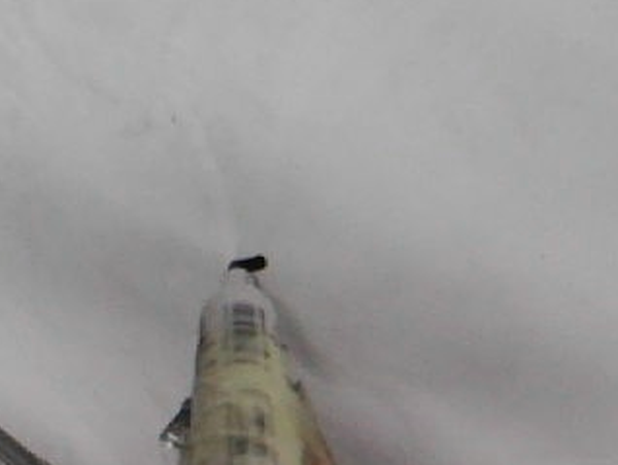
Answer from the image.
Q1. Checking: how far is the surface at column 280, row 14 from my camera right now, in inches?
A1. It's roughly 6.9 inches from the lens.

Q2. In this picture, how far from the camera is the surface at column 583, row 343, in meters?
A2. The camera is 0.168 meters from the surface at column 583, row 343.

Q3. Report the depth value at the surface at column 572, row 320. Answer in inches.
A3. About 6.6 inches.

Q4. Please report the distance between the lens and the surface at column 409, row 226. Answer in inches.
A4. Depth: 7.0 inches.

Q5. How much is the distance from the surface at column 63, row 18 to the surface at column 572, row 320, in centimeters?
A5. Looks like 11.9 centimeters.

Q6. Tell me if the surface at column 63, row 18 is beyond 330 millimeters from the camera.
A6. no

